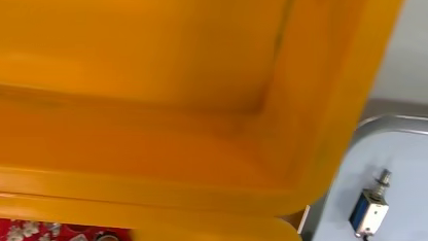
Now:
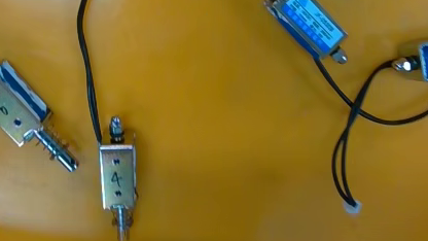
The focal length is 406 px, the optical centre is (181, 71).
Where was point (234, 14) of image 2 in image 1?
out of view
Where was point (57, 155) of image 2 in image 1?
out of view
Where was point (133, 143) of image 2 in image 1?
out of view
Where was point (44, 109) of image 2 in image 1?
out of view
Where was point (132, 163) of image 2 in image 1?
out of view
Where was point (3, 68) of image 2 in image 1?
out of view
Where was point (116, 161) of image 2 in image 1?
out of view
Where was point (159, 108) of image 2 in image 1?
out of view
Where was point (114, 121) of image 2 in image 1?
out of view
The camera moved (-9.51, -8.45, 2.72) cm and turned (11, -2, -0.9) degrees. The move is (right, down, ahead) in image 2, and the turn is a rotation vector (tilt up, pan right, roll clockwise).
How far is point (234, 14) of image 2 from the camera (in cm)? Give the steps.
Same point in image 1: out of view, so can't triangulate
Depth: about 16.6 cm
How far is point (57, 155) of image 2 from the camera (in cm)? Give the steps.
Same point in image 1: out of view, so can't triangulate
Depth: about 16.6 cm
